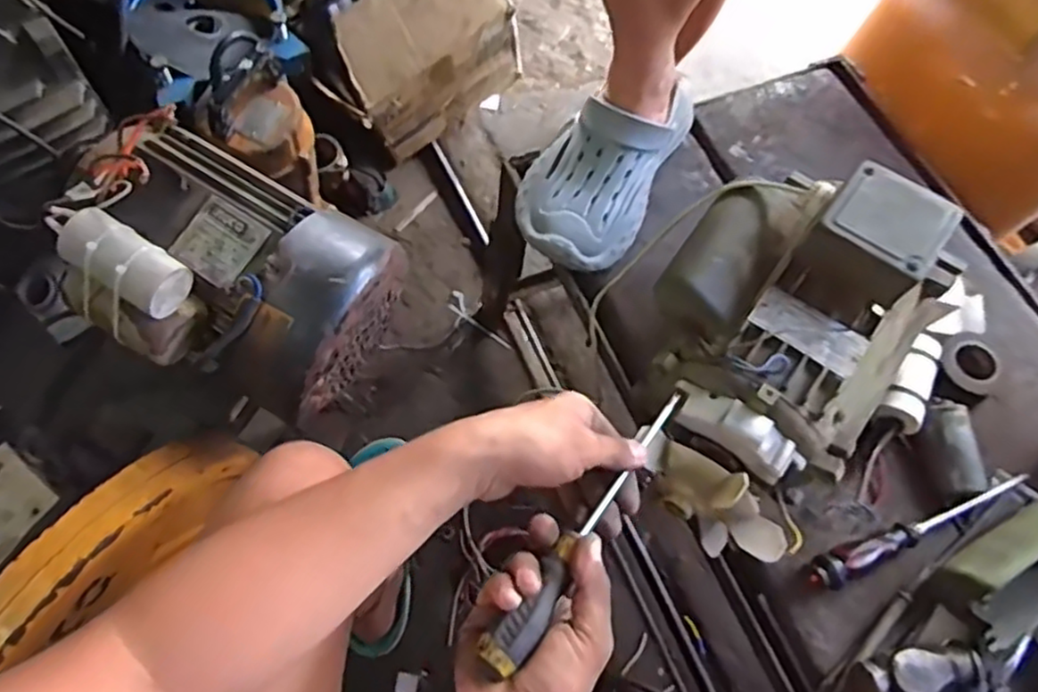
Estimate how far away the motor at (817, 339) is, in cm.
55.3
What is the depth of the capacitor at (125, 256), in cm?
56.6
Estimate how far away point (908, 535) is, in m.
0.60
